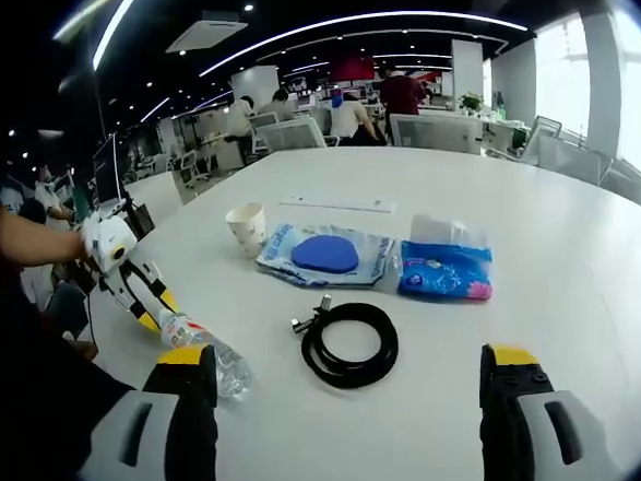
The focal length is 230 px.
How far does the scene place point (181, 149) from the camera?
4.453 metres

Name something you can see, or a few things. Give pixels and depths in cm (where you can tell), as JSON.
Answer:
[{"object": "blue tissue pack", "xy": [446, 272], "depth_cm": 27.9}, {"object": "coiled black cable", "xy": [351, 345]}, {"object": "thin white strip", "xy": [337, 203], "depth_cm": 55.8}, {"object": "paper cup", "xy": [246, 229], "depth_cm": 39.0}]

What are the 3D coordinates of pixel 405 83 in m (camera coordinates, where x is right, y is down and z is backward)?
(0.989, -1.946, -2.224)

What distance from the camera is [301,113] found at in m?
3.163

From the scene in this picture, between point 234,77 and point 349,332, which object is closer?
point 349,332

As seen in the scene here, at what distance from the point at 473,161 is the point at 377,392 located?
910mm

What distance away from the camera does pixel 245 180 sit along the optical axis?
0.880 meters

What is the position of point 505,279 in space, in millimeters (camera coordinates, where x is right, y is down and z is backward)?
(287, 60, -274)

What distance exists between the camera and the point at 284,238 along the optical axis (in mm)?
417

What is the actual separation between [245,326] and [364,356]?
0.557 ft

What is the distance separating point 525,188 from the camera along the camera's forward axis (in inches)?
19.97

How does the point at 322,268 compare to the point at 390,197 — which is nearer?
the point at 322,268

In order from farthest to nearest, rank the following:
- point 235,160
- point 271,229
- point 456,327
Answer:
point 235,160
point 271,229
point 456,327

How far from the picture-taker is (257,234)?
0.404 meters

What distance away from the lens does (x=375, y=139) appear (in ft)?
8.221

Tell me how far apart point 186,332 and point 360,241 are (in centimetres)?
30.7

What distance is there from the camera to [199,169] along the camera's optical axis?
14.110 ft

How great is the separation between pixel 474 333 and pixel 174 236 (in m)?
0.737
